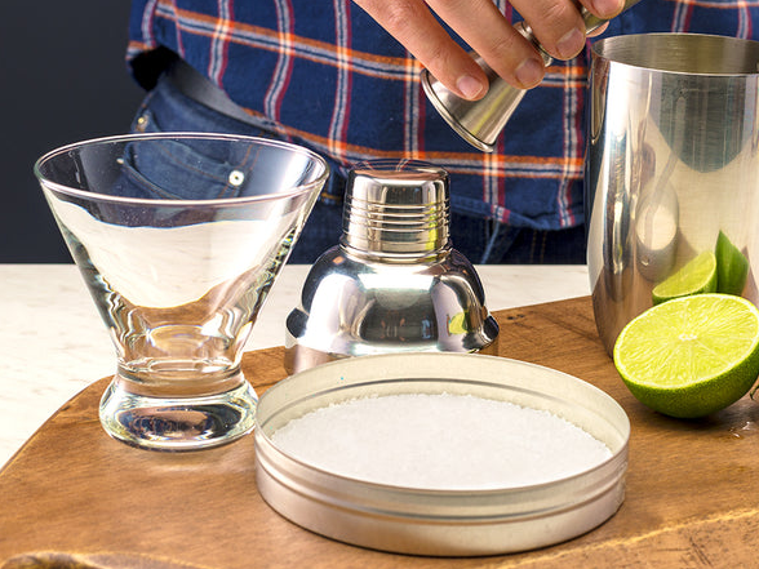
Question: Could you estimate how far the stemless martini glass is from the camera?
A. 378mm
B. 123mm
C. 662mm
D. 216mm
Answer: C

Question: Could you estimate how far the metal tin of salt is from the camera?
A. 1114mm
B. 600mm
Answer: B

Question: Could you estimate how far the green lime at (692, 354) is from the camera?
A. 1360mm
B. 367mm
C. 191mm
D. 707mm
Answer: D

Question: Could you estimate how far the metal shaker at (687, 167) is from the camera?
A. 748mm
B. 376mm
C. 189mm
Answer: A

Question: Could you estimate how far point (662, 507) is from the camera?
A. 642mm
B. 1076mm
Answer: A

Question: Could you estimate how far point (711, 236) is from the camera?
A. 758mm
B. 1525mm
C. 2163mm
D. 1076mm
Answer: A

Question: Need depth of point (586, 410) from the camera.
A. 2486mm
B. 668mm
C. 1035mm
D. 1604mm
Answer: B

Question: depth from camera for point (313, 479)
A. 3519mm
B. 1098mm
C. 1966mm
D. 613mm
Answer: D

